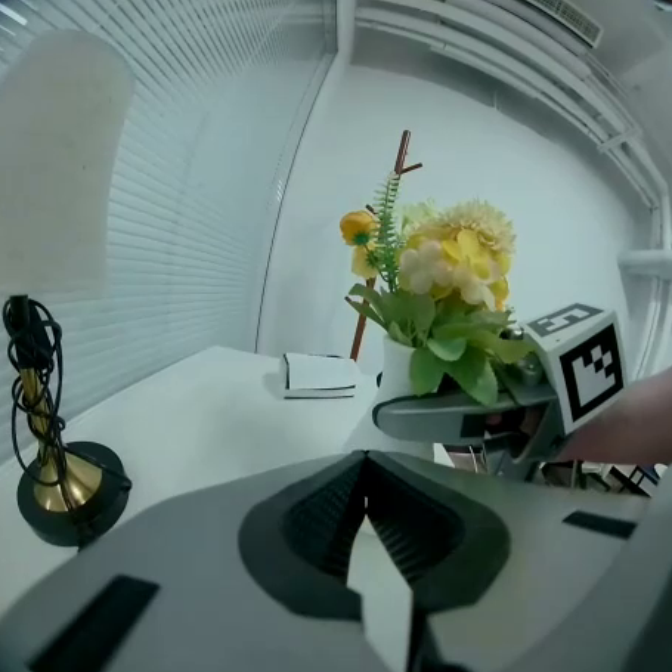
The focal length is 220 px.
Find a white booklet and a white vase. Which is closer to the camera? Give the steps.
White booklet: at (309, 375), depth ≈ 43.5 cm
White vase: at (398, 352), depth ≈ 17.4 cm
Compare the depths: 17.4 < 43.5
Answer: white vase
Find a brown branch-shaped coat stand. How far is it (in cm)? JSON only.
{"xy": [400, 170], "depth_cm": 76.0}
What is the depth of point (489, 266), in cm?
14.4
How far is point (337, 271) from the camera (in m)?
1.199
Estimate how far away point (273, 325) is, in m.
1.227
